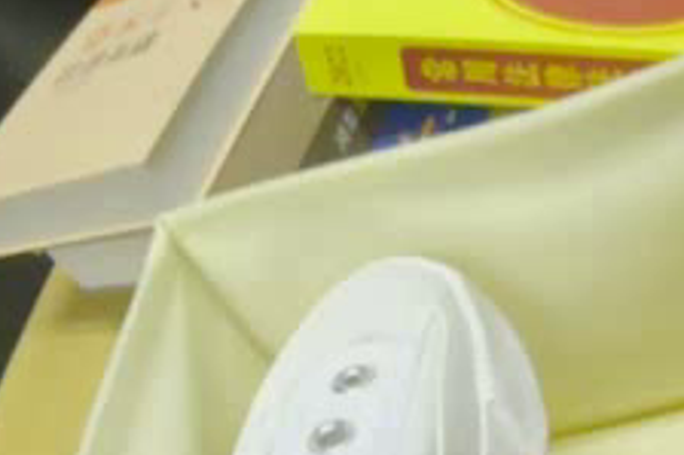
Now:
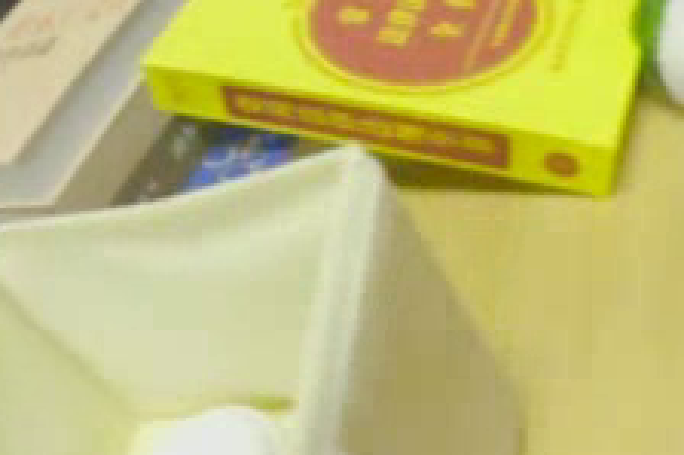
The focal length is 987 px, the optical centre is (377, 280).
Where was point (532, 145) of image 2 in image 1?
out of view
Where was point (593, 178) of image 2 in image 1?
out of view
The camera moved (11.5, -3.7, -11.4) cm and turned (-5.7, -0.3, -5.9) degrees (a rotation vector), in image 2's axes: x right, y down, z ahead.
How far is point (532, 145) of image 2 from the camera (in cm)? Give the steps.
Same point in image 1: out of view, so can't triangulate
Depth: about 47.4 cm
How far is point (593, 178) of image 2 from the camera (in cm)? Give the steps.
Same point in image 1: out of view, so can't triangulate
Depth: about 47.6 cm
